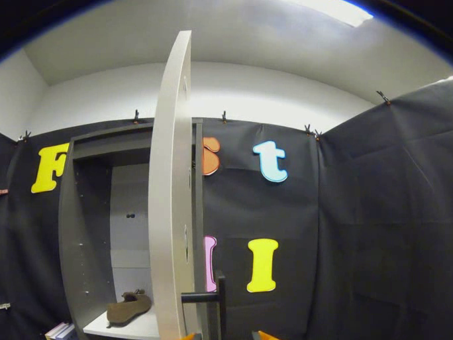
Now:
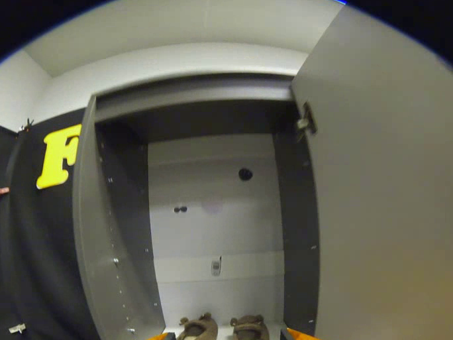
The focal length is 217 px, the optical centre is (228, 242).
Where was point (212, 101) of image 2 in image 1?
[137, 149]
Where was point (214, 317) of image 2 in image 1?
[150, 296]
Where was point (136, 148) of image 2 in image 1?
[103, 171]
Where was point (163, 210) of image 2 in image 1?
[119, 216]
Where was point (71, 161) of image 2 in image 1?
[59, 173]
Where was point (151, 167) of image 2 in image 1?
[113, 185]
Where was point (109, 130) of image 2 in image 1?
[83, 162]
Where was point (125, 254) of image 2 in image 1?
[90, 248]
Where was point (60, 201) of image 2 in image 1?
[49, 204]
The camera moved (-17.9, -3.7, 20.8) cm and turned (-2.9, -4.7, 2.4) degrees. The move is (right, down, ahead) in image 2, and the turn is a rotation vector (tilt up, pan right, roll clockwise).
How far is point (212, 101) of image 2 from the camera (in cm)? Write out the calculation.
Match in image 1: (137, 149)
Lens distortion: too large to triangulate
Estimated depth ≈ 26.5 cm
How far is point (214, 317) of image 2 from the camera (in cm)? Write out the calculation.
Match in image 1: (150, 296)
Lens distortion: too large to triangulate
Estimated depth ≈ 58.0 cm
